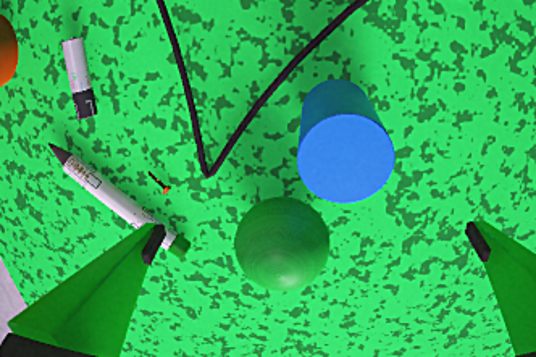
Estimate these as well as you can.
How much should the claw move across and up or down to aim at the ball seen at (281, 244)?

Left by 15 millimeters, down by 59 millimeters

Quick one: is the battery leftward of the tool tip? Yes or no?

Yes

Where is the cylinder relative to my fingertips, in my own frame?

Right by 12 millimeters, up by 4 millimeters, forward by 53 millimeters

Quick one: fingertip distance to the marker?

About 180 millimeters

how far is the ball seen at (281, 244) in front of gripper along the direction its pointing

About 69 millimeters

